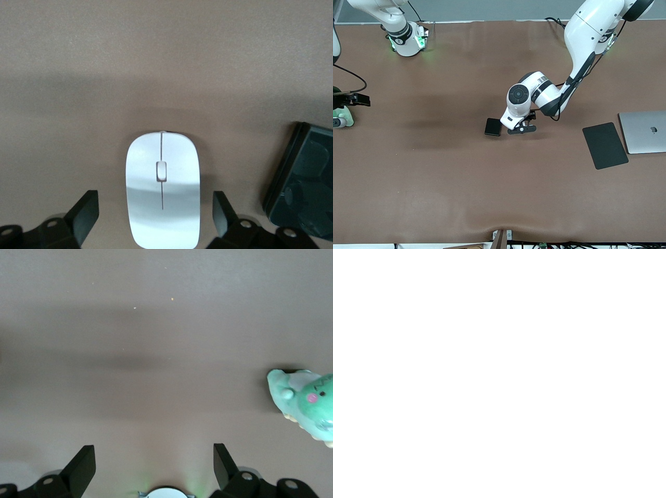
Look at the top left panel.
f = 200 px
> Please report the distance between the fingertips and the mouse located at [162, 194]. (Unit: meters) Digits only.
0.019
